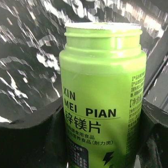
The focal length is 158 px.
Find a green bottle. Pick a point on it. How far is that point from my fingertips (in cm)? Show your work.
Where the fingertips would meet: at (102, 93), depth ≈ 14.9 cm
Green bottle: at (102, 79), depth ≈ 7.5 cm
Ahead = object depth - fingertip depth = 7.5 - 14.9 = -7.4 cm
Right of the fingertips ≈ 0.1 cm
Down from the fingertips ≈ -1.6 cm
Straight-line distance = √(ahead² + right² + down²) = √((-7.4)² + 0.1² + (-1.6)²) = 7.6 cm
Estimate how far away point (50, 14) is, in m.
0.332
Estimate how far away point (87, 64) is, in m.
0.074
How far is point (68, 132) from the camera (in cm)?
9.7
